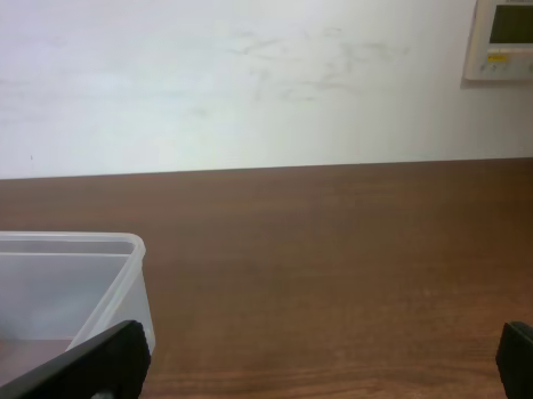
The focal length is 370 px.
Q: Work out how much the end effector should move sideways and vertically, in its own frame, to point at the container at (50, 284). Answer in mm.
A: Left by 206 millimeters and down by 101 millimeters
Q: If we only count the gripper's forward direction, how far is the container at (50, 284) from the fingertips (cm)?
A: 15.6 centimeters
